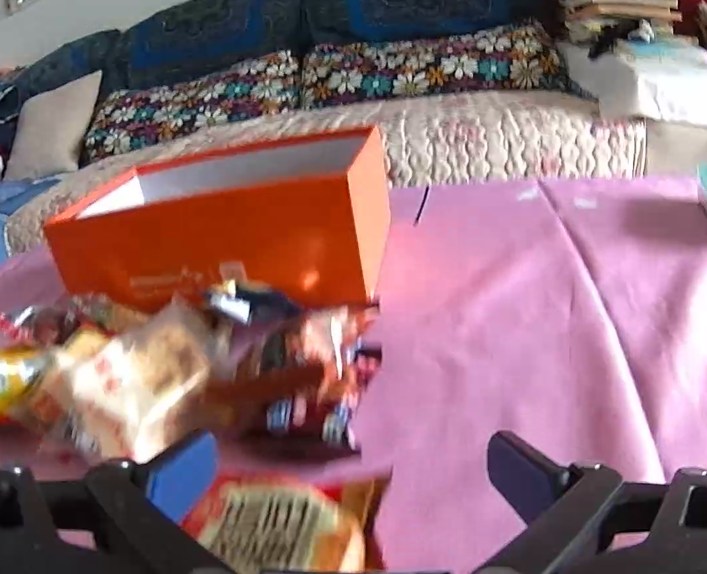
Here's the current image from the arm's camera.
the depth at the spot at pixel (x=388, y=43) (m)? 1.39
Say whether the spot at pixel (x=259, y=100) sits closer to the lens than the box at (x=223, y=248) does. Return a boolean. false
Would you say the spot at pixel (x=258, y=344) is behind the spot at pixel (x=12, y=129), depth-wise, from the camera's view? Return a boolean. false
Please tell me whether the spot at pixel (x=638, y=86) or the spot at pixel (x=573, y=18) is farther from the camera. spot at pixel (x=573, y=18)
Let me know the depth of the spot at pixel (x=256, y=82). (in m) 1.35
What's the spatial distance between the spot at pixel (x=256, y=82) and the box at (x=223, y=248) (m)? 1.17
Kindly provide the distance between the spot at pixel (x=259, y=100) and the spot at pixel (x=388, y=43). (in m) 0.43
